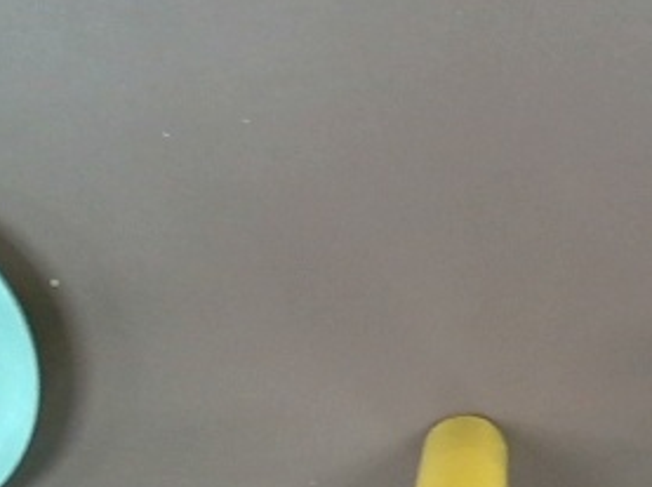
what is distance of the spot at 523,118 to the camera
Roughly 458 millimetres.
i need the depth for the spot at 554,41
It's about 447 millimetres away.
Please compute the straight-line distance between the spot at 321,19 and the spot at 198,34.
About 63 millimetres.
